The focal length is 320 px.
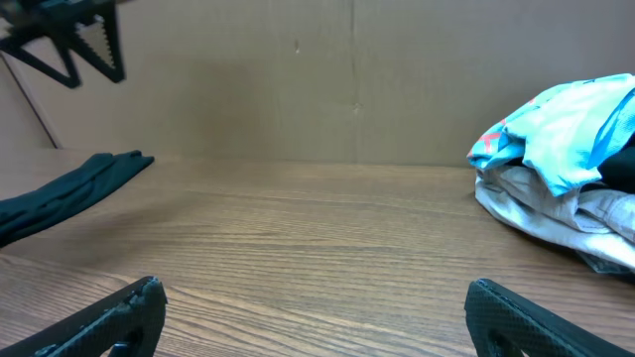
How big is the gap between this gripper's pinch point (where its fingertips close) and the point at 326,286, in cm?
27.0

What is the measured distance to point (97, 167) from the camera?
2.249 ft

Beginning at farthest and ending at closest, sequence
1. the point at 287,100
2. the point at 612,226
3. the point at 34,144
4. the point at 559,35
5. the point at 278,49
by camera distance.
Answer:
the point at 34,144 > the point at 287,100 > the point at 278,49 > the point at 559,35 > the point at 612,226

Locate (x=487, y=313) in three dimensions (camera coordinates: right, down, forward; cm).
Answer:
(4.5, 3.6, 8.4)

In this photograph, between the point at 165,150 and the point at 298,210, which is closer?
the point at 298,210

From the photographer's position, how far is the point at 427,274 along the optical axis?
1.165ft

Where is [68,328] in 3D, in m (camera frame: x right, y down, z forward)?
(-0.048, 0.029, 0.062)

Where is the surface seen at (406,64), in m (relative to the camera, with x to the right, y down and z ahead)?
(0.152, -0.186, 0.531)

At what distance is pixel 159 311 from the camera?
92mm

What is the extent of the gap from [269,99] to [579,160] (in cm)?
49.1

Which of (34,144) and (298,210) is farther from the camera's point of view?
(34,144)

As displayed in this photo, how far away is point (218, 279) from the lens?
0.374 meters

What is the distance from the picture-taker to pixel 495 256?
371 millimetres

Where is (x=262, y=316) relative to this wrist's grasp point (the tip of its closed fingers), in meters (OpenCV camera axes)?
(-0.052, 0.105, 0.225)

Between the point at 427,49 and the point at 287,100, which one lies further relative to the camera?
the point at 287,100

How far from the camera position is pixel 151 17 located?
1.997ft

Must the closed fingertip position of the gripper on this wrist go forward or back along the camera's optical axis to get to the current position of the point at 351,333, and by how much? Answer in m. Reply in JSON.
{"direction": "forward", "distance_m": 0.200}

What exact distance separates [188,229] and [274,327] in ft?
0.764

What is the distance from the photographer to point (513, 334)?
0.074 m

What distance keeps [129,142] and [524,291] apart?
33.20 inches

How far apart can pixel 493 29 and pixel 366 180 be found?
30.2cm

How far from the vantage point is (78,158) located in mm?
804

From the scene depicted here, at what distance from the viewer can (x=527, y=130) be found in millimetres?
354

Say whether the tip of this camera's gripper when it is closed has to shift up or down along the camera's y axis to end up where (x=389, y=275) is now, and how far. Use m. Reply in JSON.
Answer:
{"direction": "down", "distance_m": 0.074}

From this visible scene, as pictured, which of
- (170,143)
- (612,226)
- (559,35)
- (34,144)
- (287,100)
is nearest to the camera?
(612,226)

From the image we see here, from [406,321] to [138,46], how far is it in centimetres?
69.3

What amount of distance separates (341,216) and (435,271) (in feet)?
0.513
